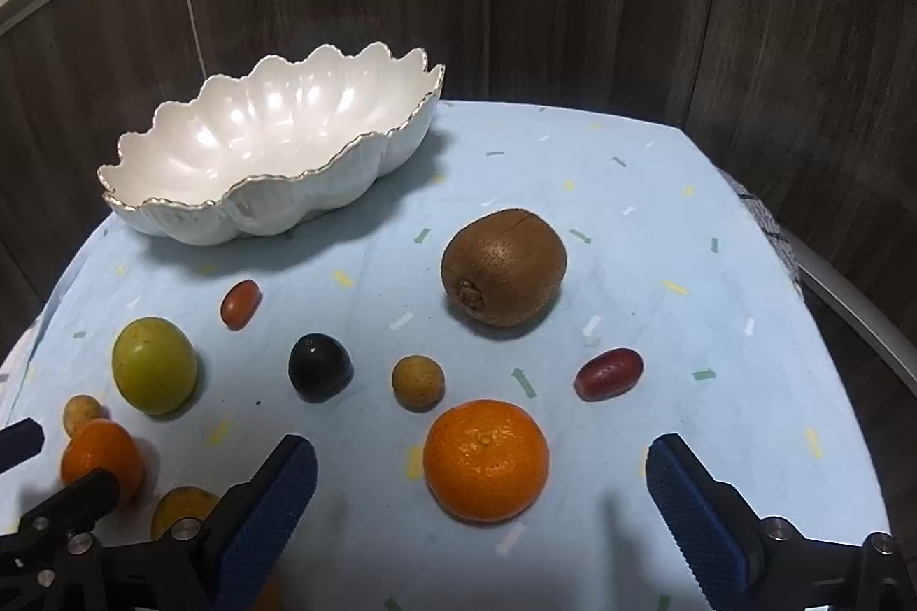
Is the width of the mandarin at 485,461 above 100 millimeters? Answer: no
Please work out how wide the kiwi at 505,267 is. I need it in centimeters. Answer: 5.5 centimeters
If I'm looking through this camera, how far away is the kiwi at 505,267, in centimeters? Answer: 18.4 centimeters
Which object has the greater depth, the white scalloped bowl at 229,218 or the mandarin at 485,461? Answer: the white scalloped bowl
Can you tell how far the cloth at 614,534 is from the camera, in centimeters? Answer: 14.4 centimeters
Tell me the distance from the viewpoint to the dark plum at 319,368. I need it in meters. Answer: 0.175 meters
